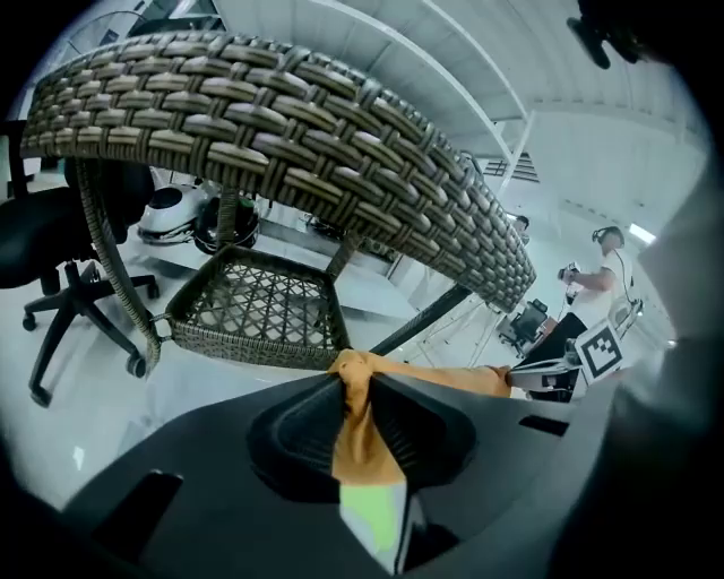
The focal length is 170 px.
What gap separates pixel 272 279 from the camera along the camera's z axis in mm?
511

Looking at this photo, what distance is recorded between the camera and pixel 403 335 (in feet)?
1.12

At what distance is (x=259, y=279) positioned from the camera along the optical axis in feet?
1.58

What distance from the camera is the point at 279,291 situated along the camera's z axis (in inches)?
19.01

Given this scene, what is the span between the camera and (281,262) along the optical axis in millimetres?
580

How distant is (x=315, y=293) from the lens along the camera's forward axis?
550 mm

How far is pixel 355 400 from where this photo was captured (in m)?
0.10

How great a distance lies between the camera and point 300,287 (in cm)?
54.1
